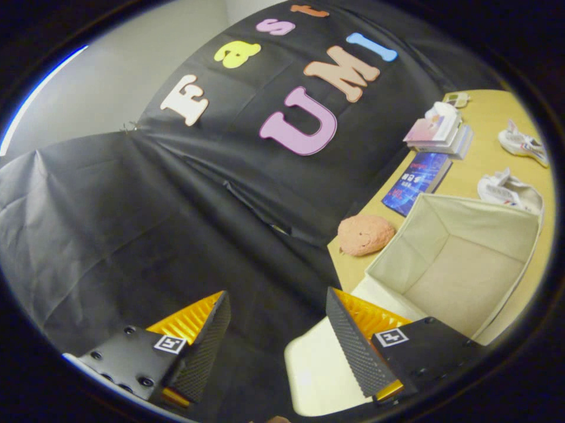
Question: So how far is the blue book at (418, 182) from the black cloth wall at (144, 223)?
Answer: Somewhere around 886 millimeters.

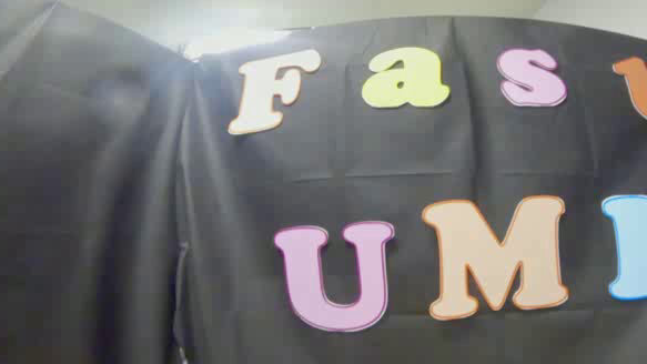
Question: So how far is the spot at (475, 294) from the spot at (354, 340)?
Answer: Somewhere around 332 millimeters.

